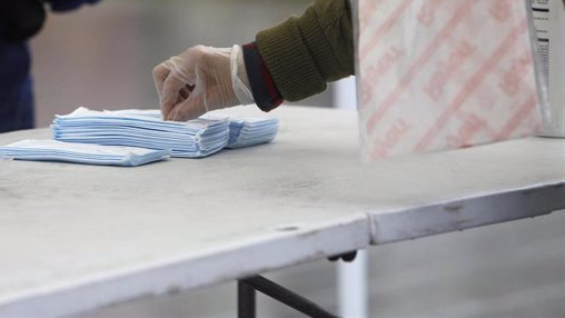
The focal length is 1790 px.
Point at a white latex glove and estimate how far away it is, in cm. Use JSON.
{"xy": [201, 82], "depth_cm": 200.4}
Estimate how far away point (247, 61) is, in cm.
197.1
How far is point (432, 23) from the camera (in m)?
1.70
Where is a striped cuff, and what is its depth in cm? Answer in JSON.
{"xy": [260, 79], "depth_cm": 196.6}
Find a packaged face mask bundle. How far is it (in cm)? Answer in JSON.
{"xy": [444, 31], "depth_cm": 168.9}
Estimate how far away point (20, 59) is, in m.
2.54
